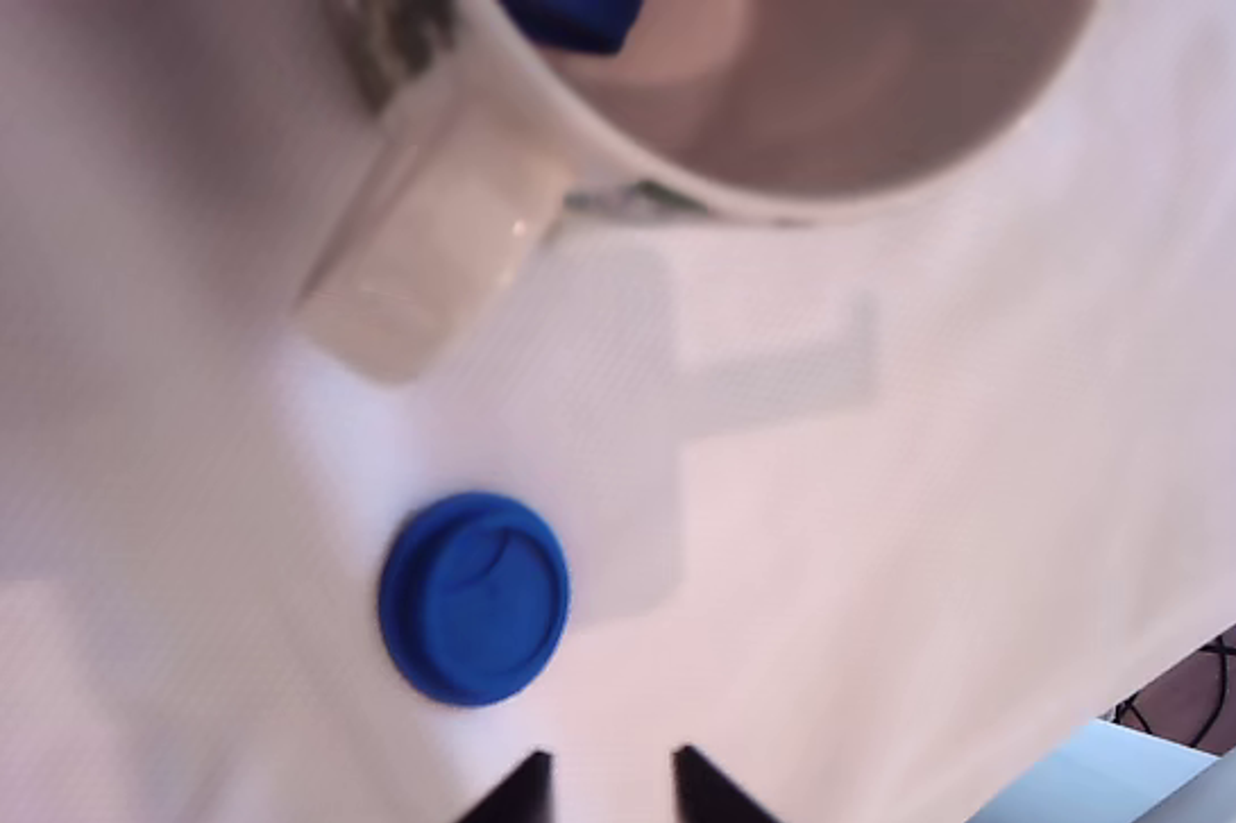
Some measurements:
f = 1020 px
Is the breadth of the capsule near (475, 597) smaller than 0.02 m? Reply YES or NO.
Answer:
NO
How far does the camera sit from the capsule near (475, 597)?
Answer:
around 211 mm
